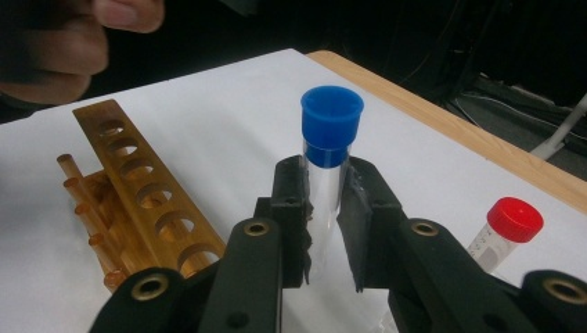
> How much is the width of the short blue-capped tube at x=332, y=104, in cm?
1.2 cm
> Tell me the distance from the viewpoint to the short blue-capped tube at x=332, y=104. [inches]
2.6 in
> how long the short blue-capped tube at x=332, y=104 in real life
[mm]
19 mm
